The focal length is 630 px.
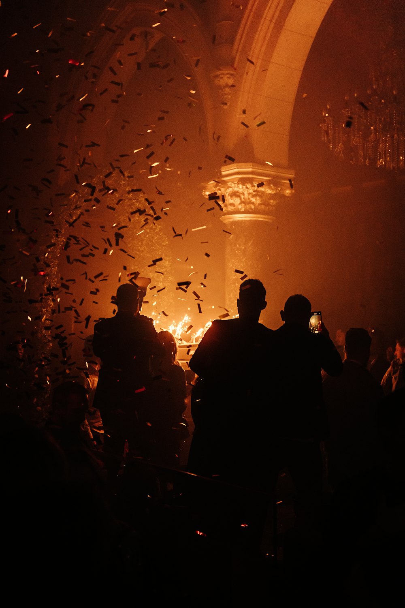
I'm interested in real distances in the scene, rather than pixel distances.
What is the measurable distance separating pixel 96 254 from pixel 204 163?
2622 millimetres

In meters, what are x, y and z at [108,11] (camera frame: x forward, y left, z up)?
(9.37, 1.40, 4.34)

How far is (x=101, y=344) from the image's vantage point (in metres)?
3.96

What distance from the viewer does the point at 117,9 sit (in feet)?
30.4

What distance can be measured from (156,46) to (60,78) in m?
2.10

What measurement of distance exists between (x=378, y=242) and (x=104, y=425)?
6788 mm

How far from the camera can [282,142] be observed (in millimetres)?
8023

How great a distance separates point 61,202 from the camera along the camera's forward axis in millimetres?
9578

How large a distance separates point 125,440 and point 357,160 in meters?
7.15

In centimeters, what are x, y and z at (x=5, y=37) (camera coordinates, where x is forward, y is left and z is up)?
(924, 289, 391)

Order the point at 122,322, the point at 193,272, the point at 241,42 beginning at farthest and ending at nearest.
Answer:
the point at 193,272
the point at 241,42
the point at 122,322

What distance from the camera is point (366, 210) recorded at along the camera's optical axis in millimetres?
9820

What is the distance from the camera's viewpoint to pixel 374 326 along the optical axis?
9391 millimetres

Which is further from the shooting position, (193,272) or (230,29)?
(193,272)

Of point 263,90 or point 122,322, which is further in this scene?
point 263,90

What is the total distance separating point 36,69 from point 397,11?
5.31 m

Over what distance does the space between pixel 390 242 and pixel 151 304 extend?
12.4 feet

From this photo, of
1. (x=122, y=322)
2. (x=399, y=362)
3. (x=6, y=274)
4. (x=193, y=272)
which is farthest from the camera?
(x=193, y=272)

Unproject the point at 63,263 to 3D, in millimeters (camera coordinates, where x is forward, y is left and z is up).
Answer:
(9727, 2143, 629)

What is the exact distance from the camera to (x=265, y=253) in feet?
27.5

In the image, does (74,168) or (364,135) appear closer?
(364,135)

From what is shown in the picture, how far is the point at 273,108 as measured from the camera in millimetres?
7875

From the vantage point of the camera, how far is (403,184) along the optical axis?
951 centimetres
